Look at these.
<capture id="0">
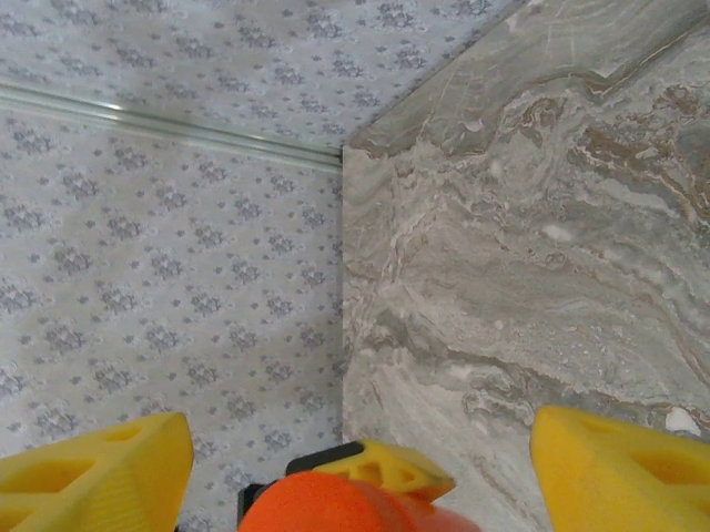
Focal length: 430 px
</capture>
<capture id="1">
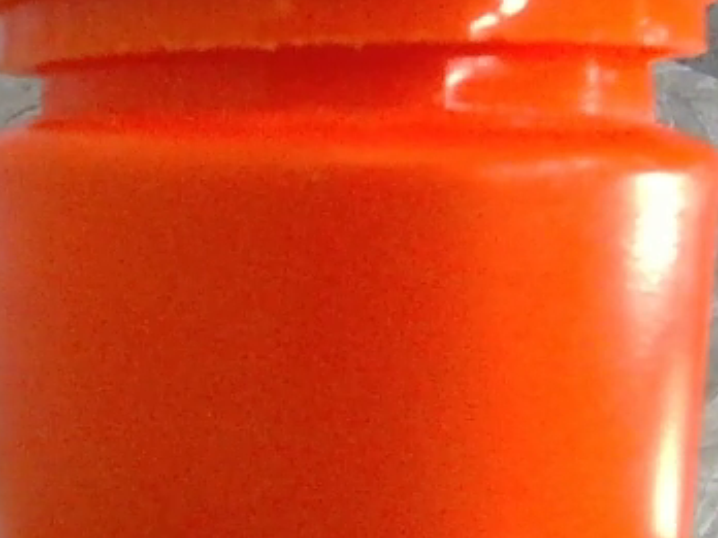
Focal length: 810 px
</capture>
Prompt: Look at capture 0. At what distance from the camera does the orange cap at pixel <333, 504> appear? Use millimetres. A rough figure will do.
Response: 114

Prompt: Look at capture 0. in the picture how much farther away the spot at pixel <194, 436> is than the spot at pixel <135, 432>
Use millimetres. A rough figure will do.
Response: 606

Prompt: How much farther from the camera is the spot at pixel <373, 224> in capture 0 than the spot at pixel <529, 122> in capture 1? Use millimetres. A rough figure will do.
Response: 656

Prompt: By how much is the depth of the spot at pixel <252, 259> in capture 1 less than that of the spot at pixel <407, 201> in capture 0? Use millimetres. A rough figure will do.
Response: 581

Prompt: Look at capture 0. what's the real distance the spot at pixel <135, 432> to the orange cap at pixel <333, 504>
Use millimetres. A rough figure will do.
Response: 58

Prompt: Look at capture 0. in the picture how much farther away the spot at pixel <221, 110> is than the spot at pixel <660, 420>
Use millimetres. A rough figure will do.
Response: 394

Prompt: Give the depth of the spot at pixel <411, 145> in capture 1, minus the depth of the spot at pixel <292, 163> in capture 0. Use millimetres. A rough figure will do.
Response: -800

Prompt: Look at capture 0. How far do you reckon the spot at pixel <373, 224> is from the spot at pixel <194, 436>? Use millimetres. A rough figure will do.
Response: 444

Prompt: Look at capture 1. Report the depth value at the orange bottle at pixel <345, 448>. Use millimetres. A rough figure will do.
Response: 46

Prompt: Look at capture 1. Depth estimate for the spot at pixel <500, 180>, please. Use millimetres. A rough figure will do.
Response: 44

